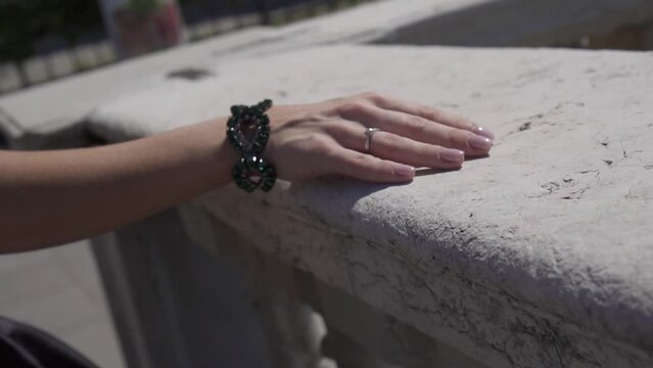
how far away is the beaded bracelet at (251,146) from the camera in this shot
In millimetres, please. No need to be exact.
1020 mm.
